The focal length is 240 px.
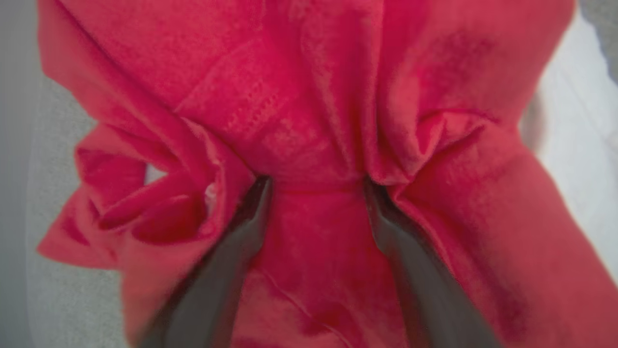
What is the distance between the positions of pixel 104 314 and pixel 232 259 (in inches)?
3.85

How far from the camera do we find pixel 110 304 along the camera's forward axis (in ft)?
0.349

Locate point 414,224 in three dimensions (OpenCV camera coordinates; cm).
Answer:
(3.5, 1.9, 7.7)

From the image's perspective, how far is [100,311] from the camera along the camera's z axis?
0.108m

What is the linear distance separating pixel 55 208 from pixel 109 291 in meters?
0.047

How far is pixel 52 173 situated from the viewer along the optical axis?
0.105 metres

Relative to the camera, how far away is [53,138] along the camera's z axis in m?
0.104

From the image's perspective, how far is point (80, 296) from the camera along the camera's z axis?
0.357ft

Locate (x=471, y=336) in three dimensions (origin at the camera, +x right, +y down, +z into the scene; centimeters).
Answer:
(3.5, 3.6, 4.8)

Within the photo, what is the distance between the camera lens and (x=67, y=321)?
0.372 ft

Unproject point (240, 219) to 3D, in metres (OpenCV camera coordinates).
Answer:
(-0.022, 0.017, 0.077)

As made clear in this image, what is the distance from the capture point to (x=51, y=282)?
0.367 feet

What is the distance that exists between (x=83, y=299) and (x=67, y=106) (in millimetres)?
93

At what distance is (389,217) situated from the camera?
0.079 meters

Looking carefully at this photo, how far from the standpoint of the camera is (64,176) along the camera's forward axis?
0.342ft
